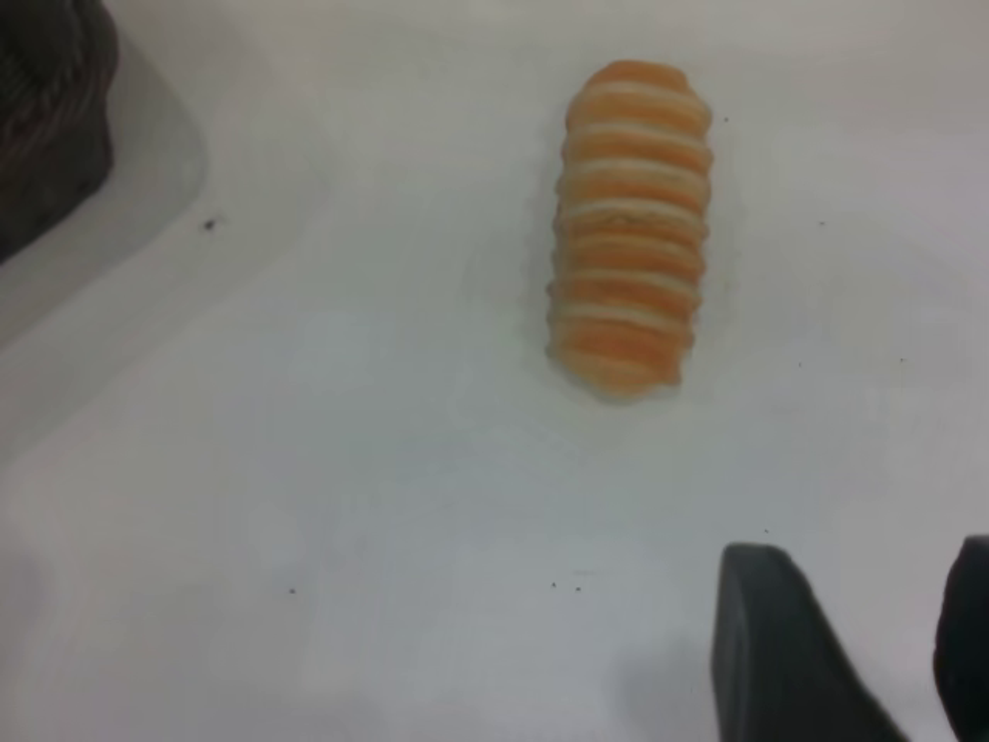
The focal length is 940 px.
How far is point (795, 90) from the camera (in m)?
0.433
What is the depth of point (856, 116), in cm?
42.7
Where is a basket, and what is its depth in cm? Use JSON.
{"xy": [56, 42], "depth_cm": 36.4}
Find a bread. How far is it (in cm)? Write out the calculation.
Pixel: (634, 189)
Edges: (617, 394), (644, 63)
Size in pixels = sqrt((644 - 617)^2 + (394 - 63)^2) = 332 px
Physical size: about 14.5 cm
Depth = focal length * physical size / size in pixels = 940 * 14.5 / 332 = 41.1 cm
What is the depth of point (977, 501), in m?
0.372
